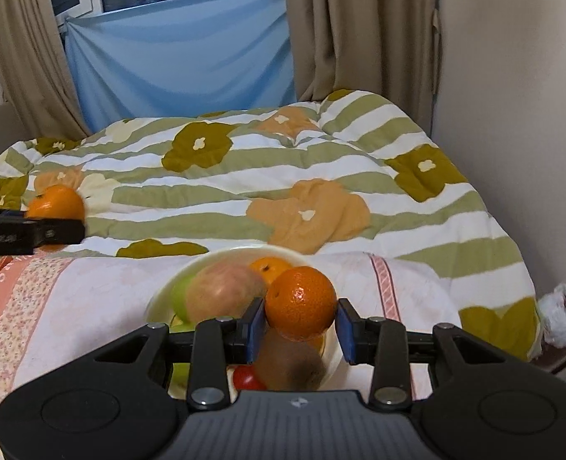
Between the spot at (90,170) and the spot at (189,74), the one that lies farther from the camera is the spot at (189,74).
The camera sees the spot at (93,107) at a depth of 136.0 cm.
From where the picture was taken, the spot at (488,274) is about 49.8 cm away.
